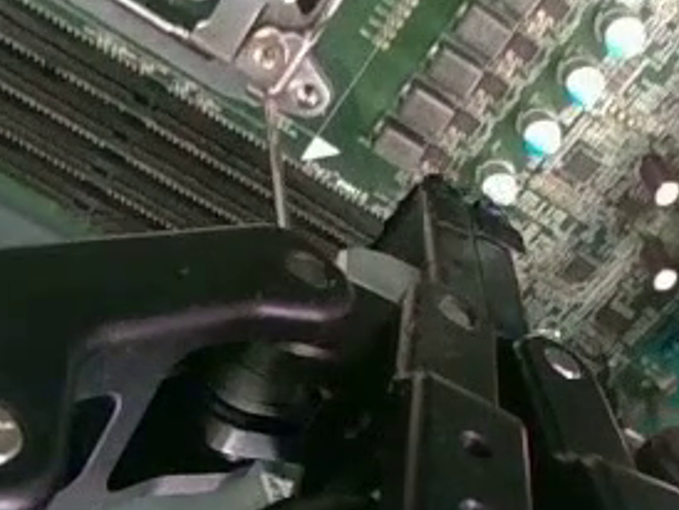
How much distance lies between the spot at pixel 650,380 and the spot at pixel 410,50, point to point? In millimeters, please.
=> I get 102mm.
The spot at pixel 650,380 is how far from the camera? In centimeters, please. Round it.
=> Roughly 24cm from the viewpoint.
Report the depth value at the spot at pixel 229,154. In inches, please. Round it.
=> Roughly 9in from the viewpoint.
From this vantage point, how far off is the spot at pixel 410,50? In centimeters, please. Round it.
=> Its depth is about 21cm.
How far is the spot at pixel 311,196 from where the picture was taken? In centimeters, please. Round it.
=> Roughly 22cm.
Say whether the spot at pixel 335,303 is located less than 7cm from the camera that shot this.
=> no
